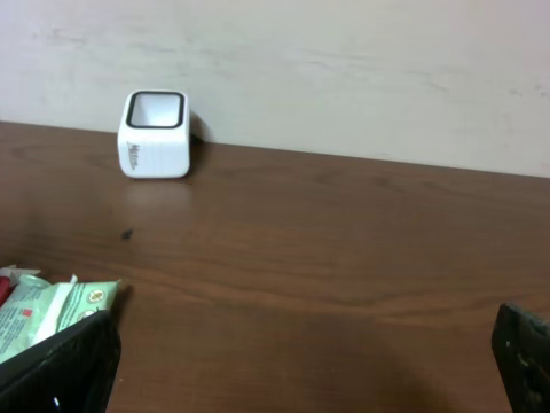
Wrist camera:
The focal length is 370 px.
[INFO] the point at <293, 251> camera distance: 39 cm
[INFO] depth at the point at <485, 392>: 26 cm
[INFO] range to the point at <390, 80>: 54 cm
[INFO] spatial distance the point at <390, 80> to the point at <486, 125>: 17 cm
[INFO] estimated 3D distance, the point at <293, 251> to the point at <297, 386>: 15 cm
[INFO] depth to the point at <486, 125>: 55 cm
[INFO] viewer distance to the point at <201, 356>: 28 cm
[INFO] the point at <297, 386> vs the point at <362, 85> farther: the point at <362, 85>
